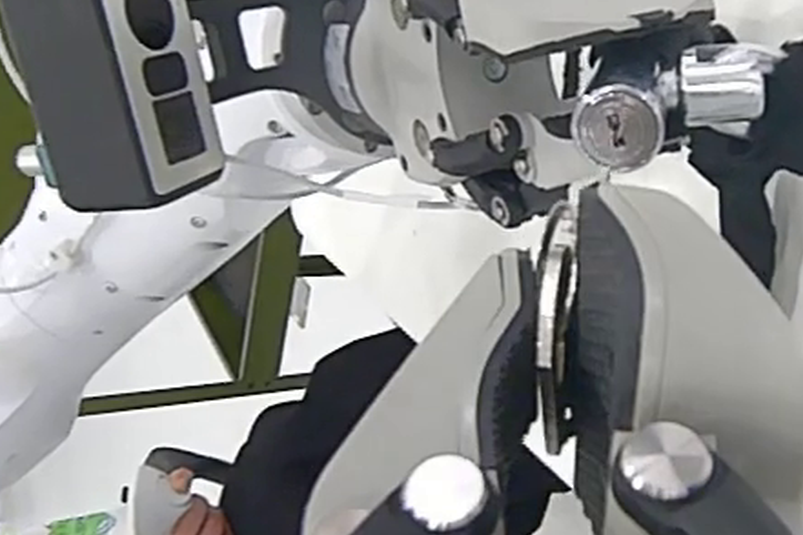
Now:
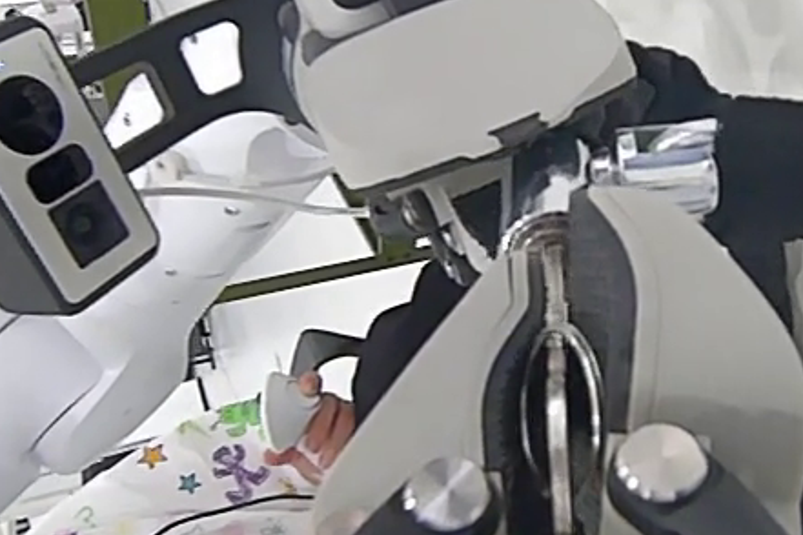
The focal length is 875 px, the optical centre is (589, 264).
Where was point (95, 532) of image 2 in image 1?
out of view
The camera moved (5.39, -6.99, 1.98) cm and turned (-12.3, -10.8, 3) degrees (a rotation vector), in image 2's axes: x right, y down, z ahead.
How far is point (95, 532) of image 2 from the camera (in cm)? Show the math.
Same point in image 1: out of view, so can't triangulate
Estimated depth ~ 86.6 cm
